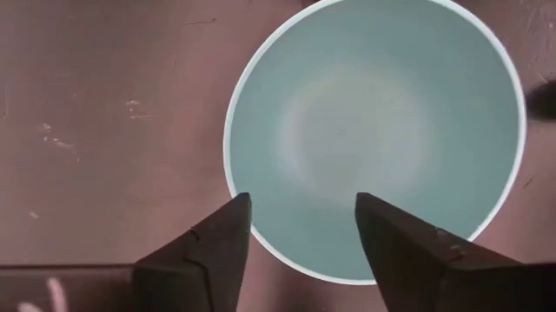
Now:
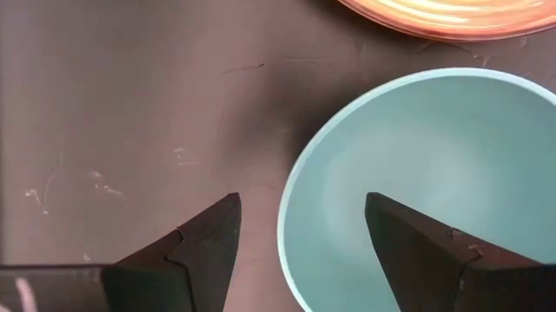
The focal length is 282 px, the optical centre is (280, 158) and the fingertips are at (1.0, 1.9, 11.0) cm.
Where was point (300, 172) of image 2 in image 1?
[235, 109]
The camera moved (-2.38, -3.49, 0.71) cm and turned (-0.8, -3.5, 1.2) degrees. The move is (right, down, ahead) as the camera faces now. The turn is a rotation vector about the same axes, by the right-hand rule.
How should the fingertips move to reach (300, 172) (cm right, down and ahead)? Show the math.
Same point in image 1: (235, 109)
Lens distortion: small
Corrected for the turn = (235, 109) rotated by (0.8, 3.5, -1.2) degrees = (251, 106)
Parallax in y = 106 - 172 = -66 px
Pixels from centre = 106 - 158 = -52 px
Depth = (focal length × move down - pixels from centre × move ahead) / parallax = (282 × (-3.49) - (-52) × 0.71) / (-66) = (-984.18 - (-36.92)) / (-66) = -947.26 / (-66) = 14.4 cm
Right of the camera = (x - centre x) × depth / focal length = (300 - 280) × 14.4 / 282 = 1.0 cm
Down from the camera = (y - centre y) × depth / focal length = (172 - 158) × 14.4 / 282 = 0.7 cm
Offset = (right, down, depth) - fingertips = (1.0, 0.7, 14.4) - (1.0, 1.9, 11.0) = (0.0, -1.2, 3.4) cm
Between the fingers? no
